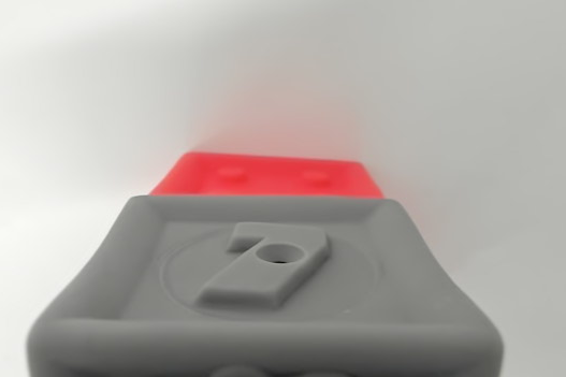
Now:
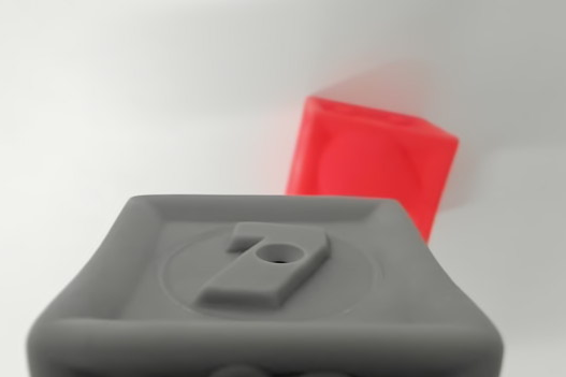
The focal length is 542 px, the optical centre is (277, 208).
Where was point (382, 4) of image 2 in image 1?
[272, 1]
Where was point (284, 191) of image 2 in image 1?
hidden
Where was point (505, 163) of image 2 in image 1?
[496, 209]
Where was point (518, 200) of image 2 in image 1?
[523, 258]
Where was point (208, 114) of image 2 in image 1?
[47, 196]
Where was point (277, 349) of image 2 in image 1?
moved
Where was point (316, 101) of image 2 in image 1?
[193, 161]
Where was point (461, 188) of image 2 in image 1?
[436, 252]
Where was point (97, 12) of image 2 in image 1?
out of view
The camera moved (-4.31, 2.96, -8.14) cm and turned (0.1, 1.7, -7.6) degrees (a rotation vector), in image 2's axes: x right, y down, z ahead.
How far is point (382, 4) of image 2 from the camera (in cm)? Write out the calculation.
Same point in image 1: (272, 1)
Lens distortion: small
With the camera's turn undone = (272, 1) rotated by (-0.1, -1.7, 7.6) degrees = (283, 2)
Disparity in x = 283 - 382 = -99 px
Pixels from centre = 283 - 277 = 6 px
Depth = (focal length × move right - pixels from centre × move ahead) / disparity = (542 × (-4.31) - 6 × (-8.14)) / (-99) = (-2336.02 - (-48.84)) / (-99) = -2287.18 / (-99) = 23.1 cm
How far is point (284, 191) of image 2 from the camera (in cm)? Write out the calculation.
Same point in image 1: hidden, so can't triangulate
Depth by eye ≈ 25.7 cm
